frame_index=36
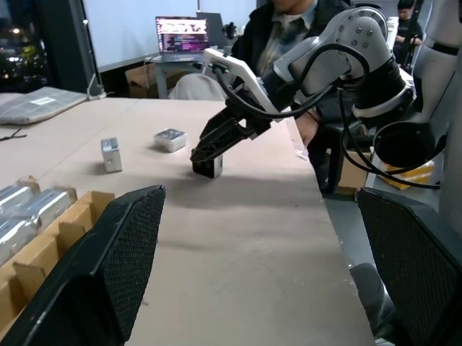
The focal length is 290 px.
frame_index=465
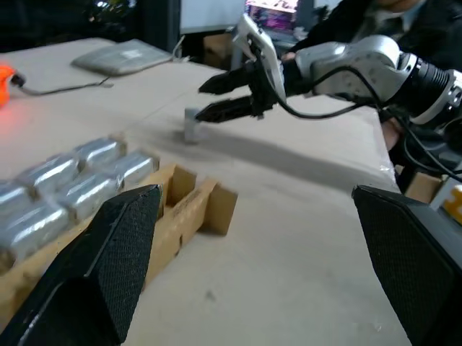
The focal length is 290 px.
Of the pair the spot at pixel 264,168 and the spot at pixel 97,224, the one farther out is the spot at pixel 264,168.
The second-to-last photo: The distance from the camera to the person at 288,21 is 38 in.
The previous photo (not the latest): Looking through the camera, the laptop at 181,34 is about 56 in away.
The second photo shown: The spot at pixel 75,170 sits 10 in from the camera.
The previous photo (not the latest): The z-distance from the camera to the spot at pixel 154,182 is 15 in.
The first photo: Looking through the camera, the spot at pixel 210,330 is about 8 in away.
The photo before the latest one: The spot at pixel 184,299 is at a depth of 9 in.
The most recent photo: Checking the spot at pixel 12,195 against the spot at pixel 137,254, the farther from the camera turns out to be the spot at pixel 12,195.
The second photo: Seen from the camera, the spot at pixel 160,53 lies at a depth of 27 in.
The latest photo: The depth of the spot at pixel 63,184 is 9 in.
